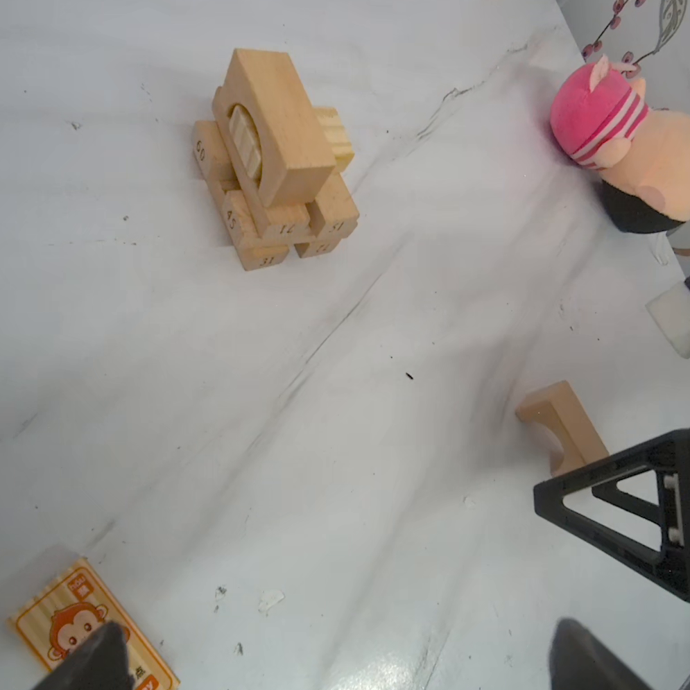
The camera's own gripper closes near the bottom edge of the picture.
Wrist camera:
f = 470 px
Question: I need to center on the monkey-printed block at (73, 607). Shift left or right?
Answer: left

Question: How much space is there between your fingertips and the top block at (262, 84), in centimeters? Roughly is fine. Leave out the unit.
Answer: 22

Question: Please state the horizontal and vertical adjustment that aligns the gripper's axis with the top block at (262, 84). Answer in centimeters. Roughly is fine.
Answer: left by 3, then up by 11

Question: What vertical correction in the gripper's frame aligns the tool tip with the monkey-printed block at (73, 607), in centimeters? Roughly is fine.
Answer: down by 6

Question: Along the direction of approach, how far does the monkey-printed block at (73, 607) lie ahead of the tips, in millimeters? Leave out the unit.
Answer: 58

